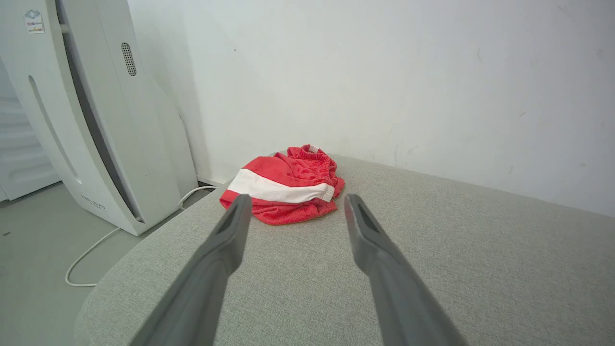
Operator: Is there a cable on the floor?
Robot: Yes, a pale cable runs along the floor on the left.
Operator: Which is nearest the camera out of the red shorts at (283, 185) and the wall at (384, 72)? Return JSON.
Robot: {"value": "red shorts"}
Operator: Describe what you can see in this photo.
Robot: A crumpled red and white piece of fabric lies on a gray surface near a white wall. A tall white appliance stands on the floor to the left, and two dark gripper fingers reach in from the bottom of the view.
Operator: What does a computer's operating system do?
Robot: It manages the computer's hardware and lets other programs run on it.
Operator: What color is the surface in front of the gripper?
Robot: Gray.
